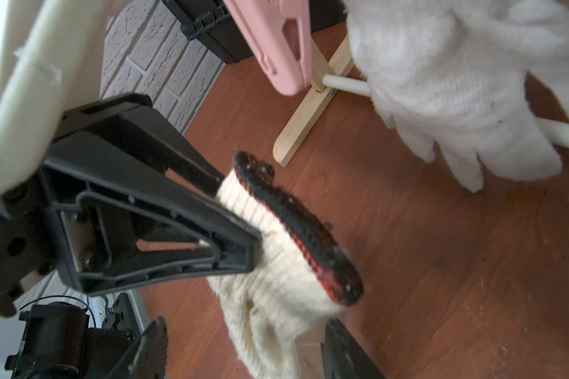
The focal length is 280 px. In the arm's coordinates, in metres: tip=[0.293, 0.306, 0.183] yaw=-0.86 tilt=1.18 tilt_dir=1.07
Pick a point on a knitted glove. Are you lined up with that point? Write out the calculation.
Knitted glove: pixel (269, 298)
Going straight down, the gripper lands at: (398, 359)
Gap right in the picture ≈ 0.003 m
Gap up in the picture ≈ 0.012 m
Picture right, in the arm's axes = (cos(yaw), sin(yaw)) = (cos(-0.86), sin(-0.86)) = (0.652, -0.758)
Picture up, in the arm's axes = (-sin(yaw), cos(yaw)) = (0.758, 0.652)
Move = gap right × picture right + gap up × picture up = 0.003 × (0.652, -0.758) + 0.012 × (0.758, 0.652) = (0.011, 0.006) m
Target = tip + move = (0.293, 0.306) + (0.011, 0.006) = (0.304, 0.312) m
Distance to move = √(0.011² + 0.006²) = 0.013 m
Lined up (within 0.02 m)? 0.013 < 0.02, so yes
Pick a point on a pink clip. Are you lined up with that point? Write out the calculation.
Pink clip: pixel (272, 23)
Going straight down, the gripper lands at: (398, 359)
Gap right in the picture ≈ 0.041 m, after correcting for the viewing angle (in raw pixels, the point is left of the landing spot)
Gap up in the picture ≈ 0.083 m
Picture right, in the arm's axes = (cos(yaw), sin(yaw)) = (cos(-0.86), sin(-0.86)) = (0.652, -0.758)
Picture up, in the arm's axes = (-sin(yaw), cos(yaw)) = (0.758, 0.652)
Move = gap right × picture right + gap up × picture up = 0.041 × (0.652, -0.758) + 0.083 × (0.758, 0.652) = (0.090, 0.023) m
Target = tip + move = (0.293, 0.306) + (0.090, 0.023) = (0.383, 0.329) m
Distance to move = √(0.090² + 0.023²) = 0.093 m
Lined up (within 0.02 m)? 0.093 ≥ 0.02, so no
